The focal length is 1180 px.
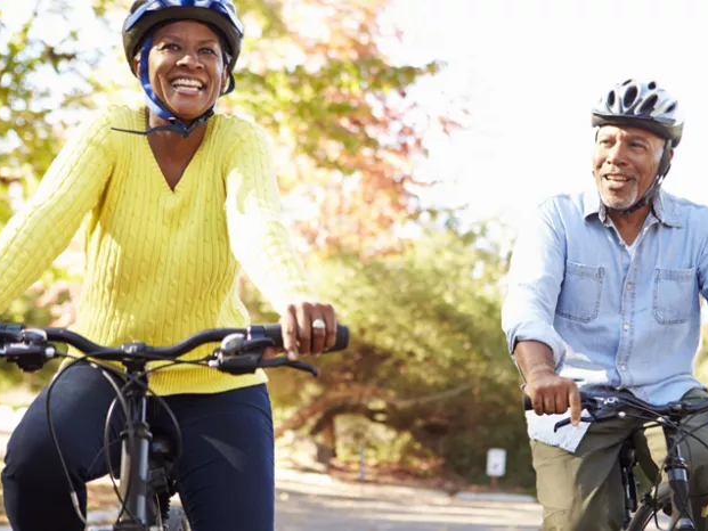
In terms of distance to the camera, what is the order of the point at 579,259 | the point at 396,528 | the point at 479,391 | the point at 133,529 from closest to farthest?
the point at 133,529 → the point at 579,259 → the point at 396,528 → the point at 479,391

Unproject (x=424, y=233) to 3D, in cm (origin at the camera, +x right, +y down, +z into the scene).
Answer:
(98, -45, 1650)

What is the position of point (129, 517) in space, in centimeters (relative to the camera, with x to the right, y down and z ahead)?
(-50, 56, 262)

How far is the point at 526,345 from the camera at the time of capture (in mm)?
3570

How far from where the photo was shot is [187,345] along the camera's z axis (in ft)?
8.77

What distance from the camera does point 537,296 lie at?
380cm

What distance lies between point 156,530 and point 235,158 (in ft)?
3.72

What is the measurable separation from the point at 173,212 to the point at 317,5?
9.38 m

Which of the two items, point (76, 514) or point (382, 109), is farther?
point (382, 109)

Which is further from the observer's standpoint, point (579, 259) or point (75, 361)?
point (579, 259)

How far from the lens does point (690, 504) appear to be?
361 centimetres

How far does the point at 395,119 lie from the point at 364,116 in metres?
0.63

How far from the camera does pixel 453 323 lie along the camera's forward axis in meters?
16.4

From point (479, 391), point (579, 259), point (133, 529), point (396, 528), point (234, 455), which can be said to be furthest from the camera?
point (479, 391)

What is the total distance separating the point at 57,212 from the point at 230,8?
778mm

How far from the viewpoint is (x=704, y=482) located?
12.0 ft

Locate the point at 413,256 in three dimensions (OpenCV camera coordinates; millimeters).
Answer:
(816, -118, 16308)

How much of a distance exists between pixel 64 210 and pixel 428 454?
14.3 meters

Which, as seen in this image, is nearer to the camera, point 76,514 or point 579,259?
point 76,514

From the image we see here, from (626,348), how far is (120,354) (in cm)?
192

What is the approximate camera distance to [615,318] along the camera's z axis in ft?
13.1

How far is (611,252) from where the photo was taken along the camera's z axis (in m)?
4.07

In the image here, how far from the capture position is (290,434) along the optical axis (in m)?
17.1
